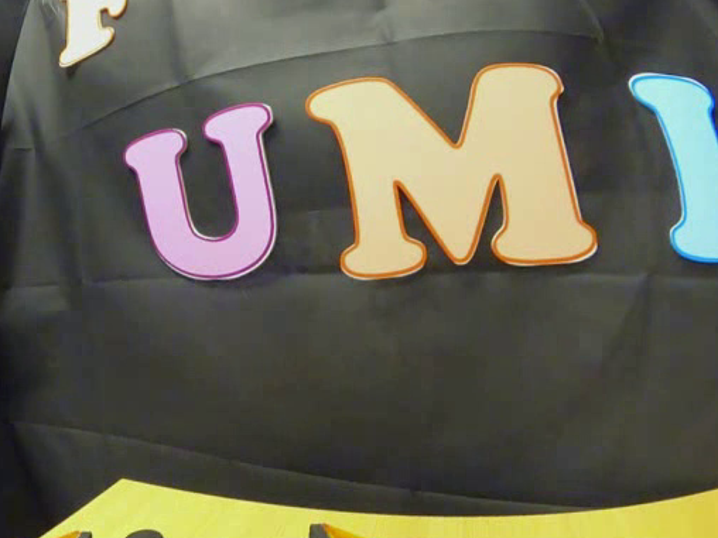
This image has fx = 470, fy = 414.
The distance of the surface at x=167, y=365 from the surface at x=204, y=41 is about 65 centimeters.
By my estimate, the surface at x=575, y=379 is 56 centimeters from the camera.
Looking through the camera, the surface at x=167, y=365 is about 70 centimeters away.
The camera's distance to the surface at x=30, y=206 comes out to 80 centimeters.
